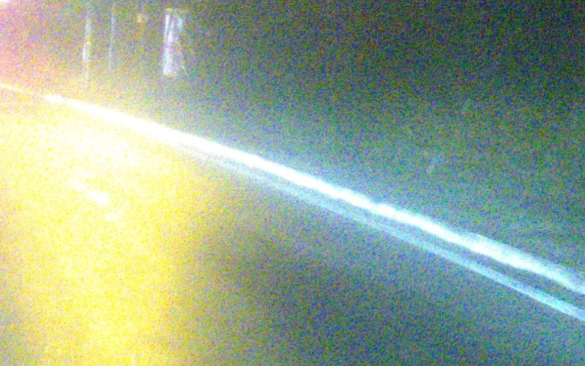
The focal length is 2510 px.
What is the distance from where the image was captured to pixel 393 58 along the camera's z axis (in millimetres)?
27944

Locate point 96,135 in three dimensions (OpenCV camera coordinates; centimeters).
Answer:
(-559, -135, 7163)

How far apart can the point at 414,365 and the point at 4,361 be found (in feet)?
6.54

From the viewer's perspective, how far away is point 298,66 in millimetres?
34413

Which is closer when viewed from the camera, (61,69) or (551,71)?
(551,71)

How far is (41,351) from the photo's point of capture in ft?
41.2

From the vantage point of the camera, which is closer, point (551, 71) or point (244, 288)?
point (244, 288)

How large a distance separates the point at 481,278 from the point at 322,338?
3546 mm

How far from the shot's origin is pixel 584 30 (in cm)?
2587

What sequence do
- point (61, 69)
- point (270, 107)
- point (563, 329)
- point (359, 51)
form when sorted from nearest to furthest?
point (563, 329) < point (359, 51) < point (270, 107) < point (61, 69)

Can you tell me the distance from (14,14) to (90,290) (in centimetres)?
5612

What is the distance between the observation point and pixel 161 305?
14440 millimetres

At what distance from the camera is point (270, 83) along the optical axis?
35.7 m

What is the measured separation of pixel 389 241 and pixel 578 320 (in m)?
5.51

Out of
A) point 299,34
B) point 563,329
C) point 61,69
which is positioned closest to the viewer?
point 563,329

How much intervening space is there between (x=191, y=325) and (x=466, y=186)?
9.62 metres

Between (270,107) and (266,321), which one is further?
(270,107)

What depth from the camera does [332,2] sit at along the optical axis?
3519 centimetres

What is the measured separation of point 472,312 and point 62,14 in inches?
2265

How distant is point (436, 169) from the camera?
2597 cm

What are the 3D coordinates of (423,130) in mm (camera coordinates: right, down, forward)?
(1577, -625, 30211)

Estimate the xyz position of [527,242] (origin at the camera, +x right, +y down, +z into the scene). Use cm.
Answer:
(170, 43, 1808)

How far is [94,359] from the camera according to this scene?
12.2 meters
